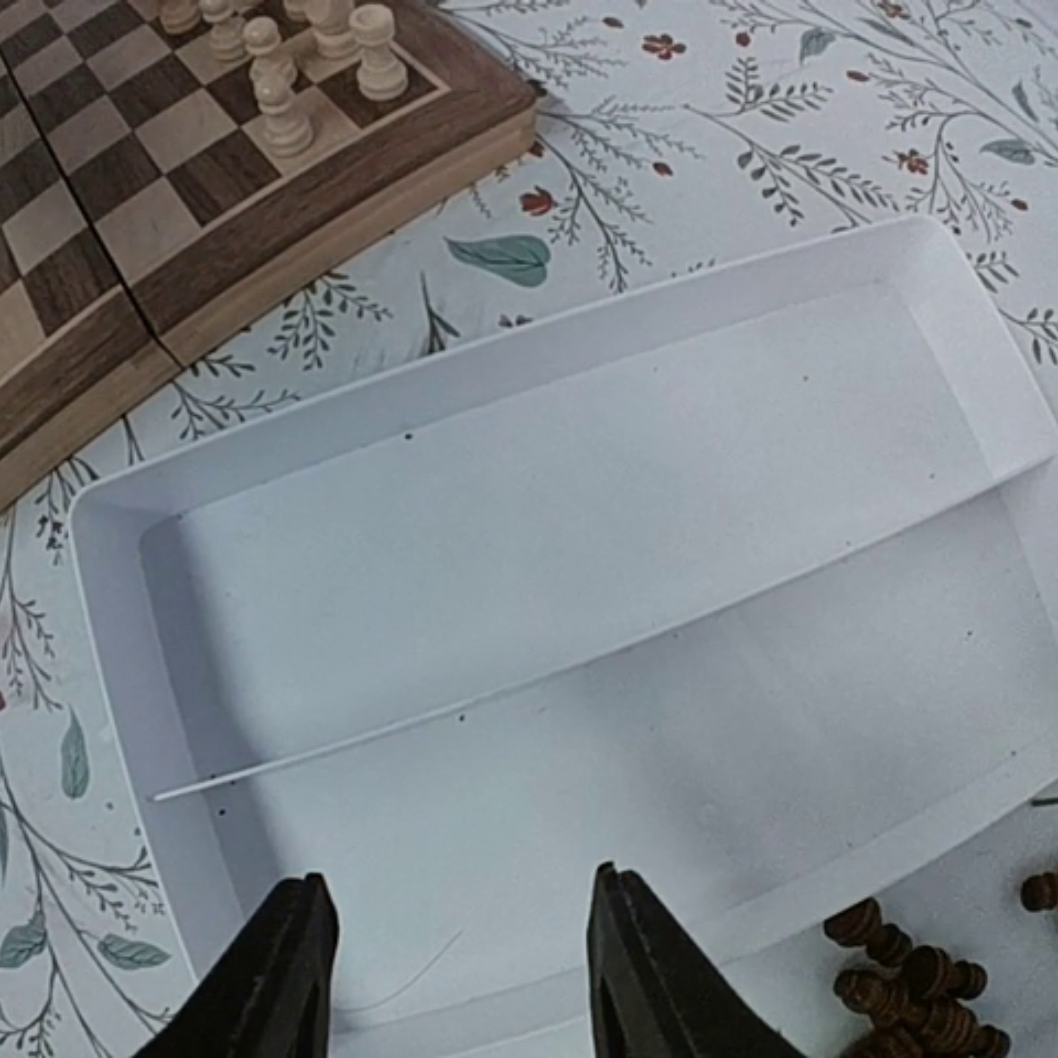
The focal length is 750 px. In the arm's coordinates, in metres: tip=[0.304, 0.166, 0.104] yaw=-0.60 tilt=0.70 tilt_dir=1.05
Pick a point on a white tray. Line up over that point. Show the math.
White tray: pixel (115, 574)
Where the gripper would land: (479, 817)
Error right in the picture ~ -0.096 m
Error up in the picture ~ 0.065 m
Picture right, in the arm's axes = (cos(yaw), sin(yaw)) = (cos(-0.60), sin(-0.60)) = (0.825, -0.565)
Picture up, in the arm's axes = (-sin(yaw), cos(yaw)) = (0.565, 0.825)
Move = error right * picture right + error up * picture up = -0.096 * (0.825, -0.565) + 0.065 * (0.565, 0.825) = (-0.042, 0.108) m
New position = tip + move = (0.304, 0.166) + (-0.042, 0.108) = (0.262, 0.274) m
Distance to move = sqrt((-0.042)**2 + 0.108**2) = 0.116 m
Lined up before moving (within 0.02 m)? 0.116 >= 0.02, so no
